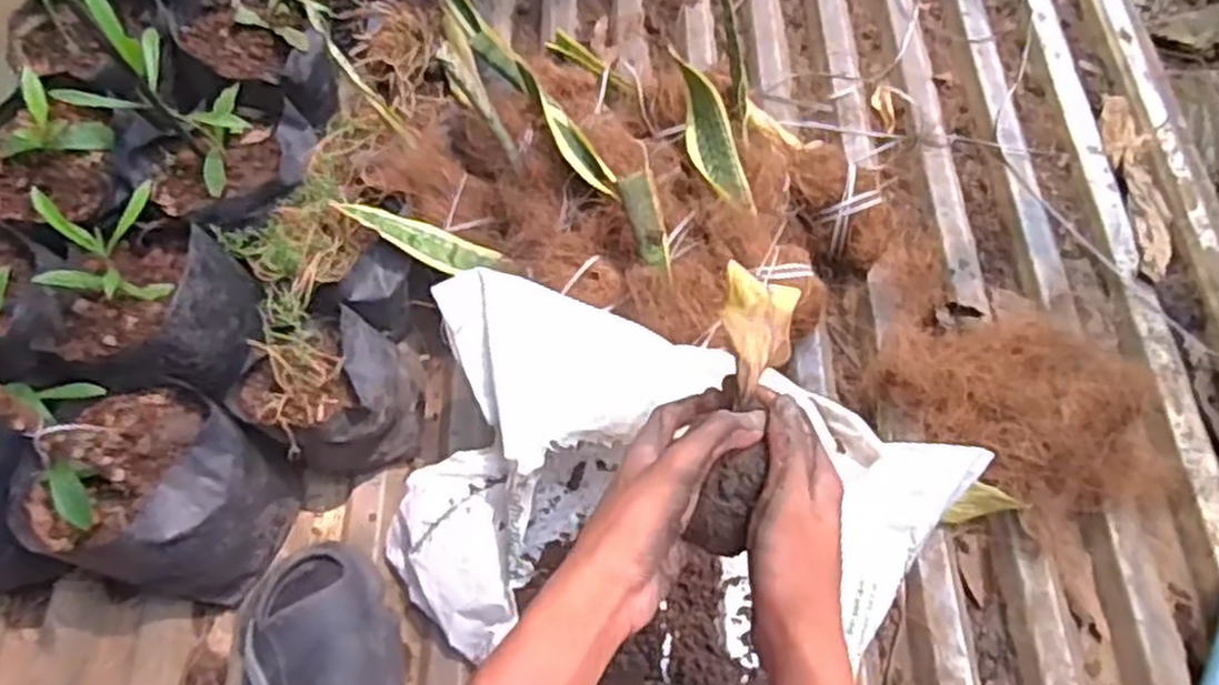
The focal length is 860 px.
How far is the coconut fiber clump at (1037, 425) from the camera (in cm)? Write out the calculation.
Edge pixels: (886, 335), (1167, 488)
Physical size ~ 29.0 cm
Size in the image = sqrt((1167 - 886)**2 + (488 - 335)**2) = 320 px
Distance = focal length * physical size / size in the image = 860 * 29.0 / 320 = 77.9 cm
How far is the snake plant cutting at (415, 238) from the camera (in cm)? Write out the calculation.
Edge pixels: (333, 203), (491, 269)
Physical size ~ 15.7 cm
Size in the image = sqrt((491 - 333)**2 + (269 - 203)**2) = 171 px
Distance = focal length * physical size / size in the image = 860 * 15.7 / 171 = 79.0 cm
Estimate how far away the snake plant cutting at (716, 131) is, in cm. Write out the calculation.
Edge pixels: (675, 54), (749, 209)
Physical size ~ 16.1 cm
Size in the image = sqrt((749 - 675)**2 + (209 - 54)**2) = 172 px
Distance = focal length * physical size / size in the image = 860 * 16.1 / 172 = 80.5 cm
